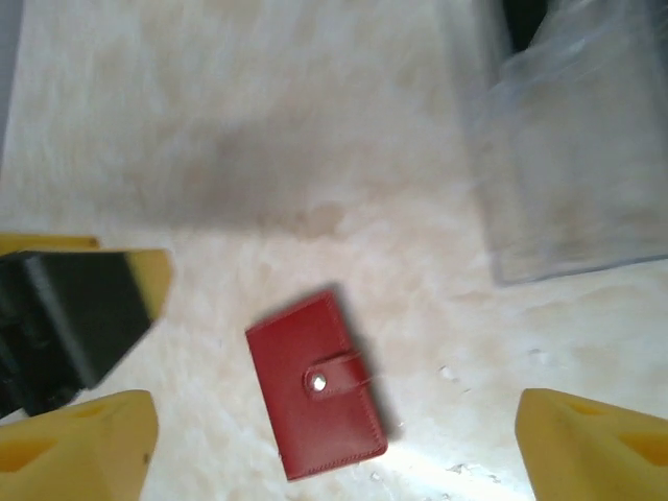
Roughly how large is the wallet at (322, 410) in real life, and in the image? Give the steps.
Actual span ≈ 10.4 cm
Edges: (293, 306), (339, 467)
Apparent span = √((339 - 293)² + (467 - 306)²) = 167 px
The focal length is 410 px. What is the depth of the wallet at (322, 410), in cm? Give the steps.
Depth = focal length · actual span / apparent span = 410 · 10.4 / 167 = 25.5 cm
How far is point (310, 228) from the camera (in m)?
0.292
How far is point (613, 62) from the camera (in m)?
0.208
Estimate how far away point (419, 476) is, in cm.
23.9
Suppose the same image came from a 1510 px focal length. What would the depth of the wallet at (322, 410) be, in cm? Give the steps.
Depth = focal length · actual span / apparent span = 1510 · 10.4 / 167 = 94.0 cm
